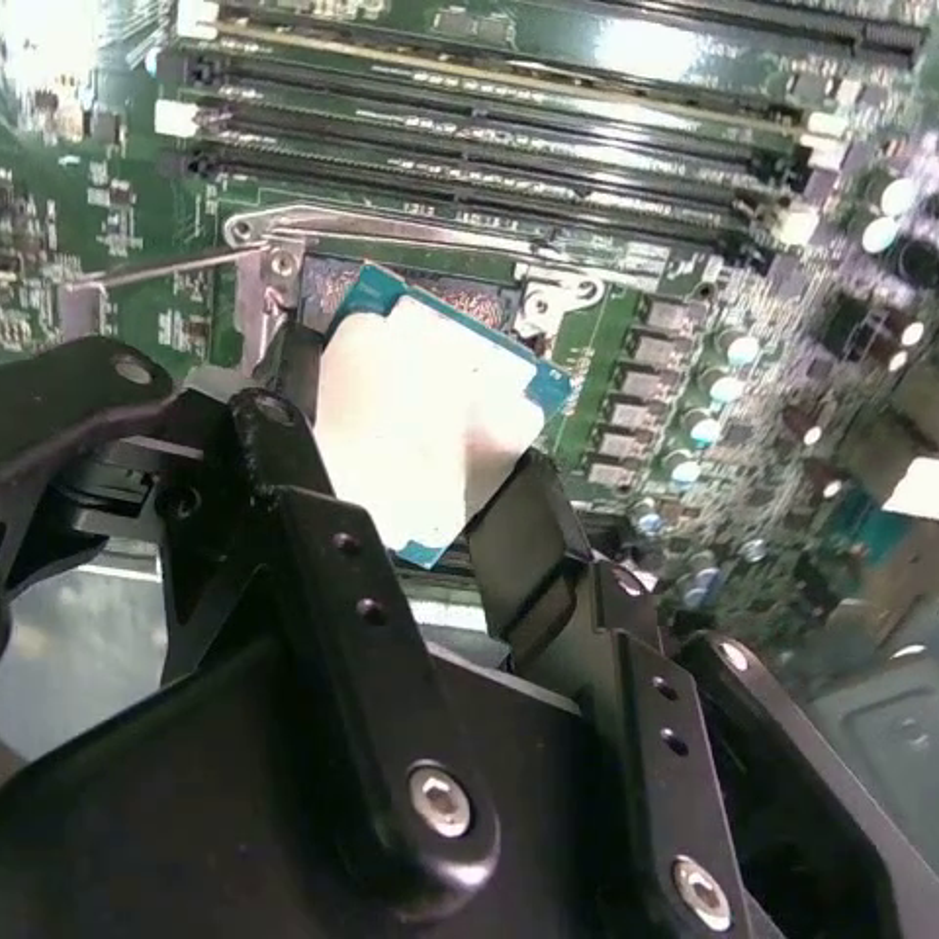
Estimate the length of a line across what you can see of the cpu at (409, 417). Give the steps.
Real size ≈ 4.3 cm
Opposite edges: (320, 358), (504, 480)
Size in the image = √((504 − 320)² + (480 − 358)²) = 221 px
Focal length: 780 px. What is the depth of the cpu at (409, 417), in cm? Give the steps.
Distance = focal length × real size ÷ size in the image = 780 × 4.3 ÷ 221 = 15.2 cm
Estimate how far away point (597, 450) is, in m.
0.233
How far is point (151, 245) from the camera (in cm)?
21.1
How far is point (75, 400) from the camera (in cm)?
9.3
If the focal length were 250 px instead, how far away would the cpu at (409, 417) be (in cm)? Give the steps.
Distance = focal length × real size ÷ size in the image = 250 × 4.3 ÷ 221 = 4.9 cm
